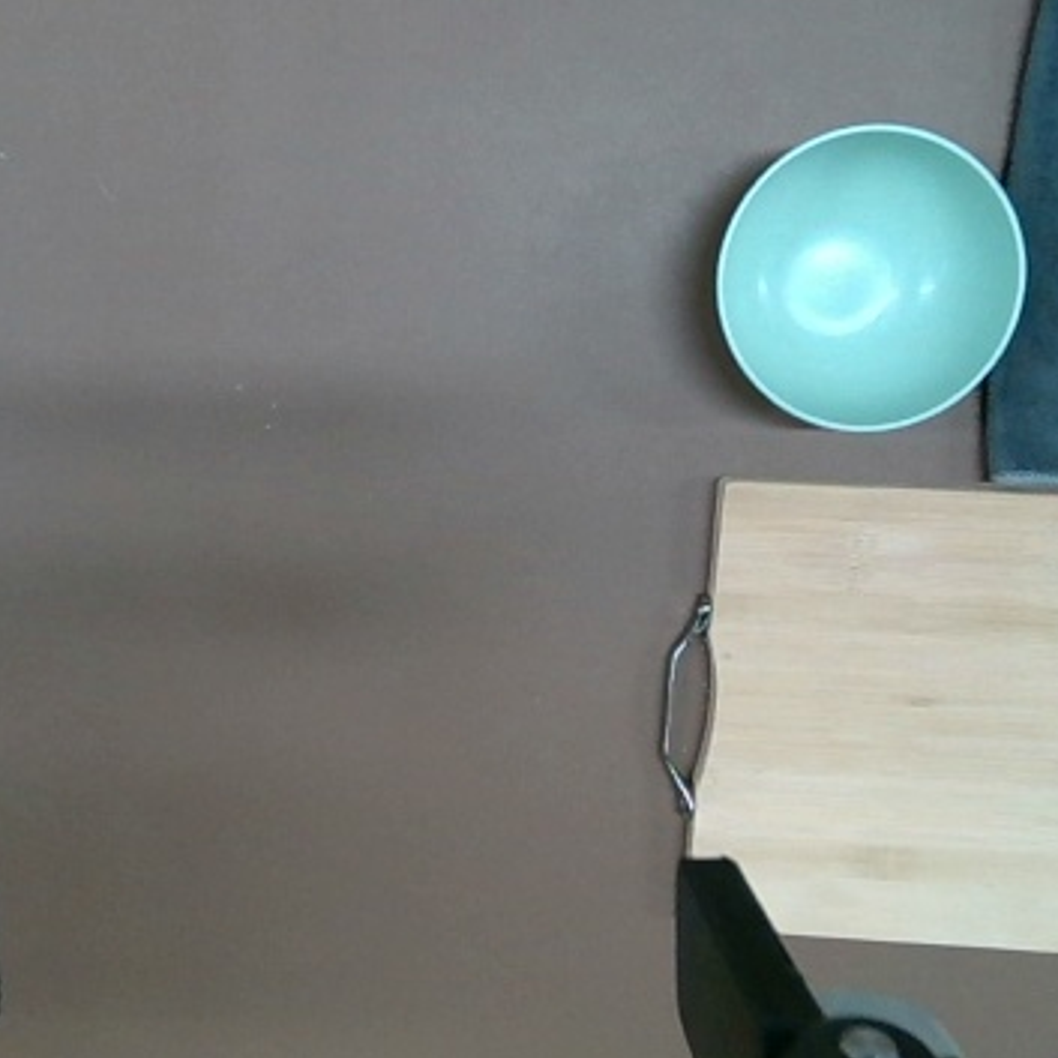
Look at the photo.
Does moving the wooden cutting board seen at [951, 750] to the image centre require increasing its x-coordinate?
No
To tow the wooden cutting board seen at [951, 750] further from the centre of the photo, which side of it should the rope be tied to, right or left?
Right
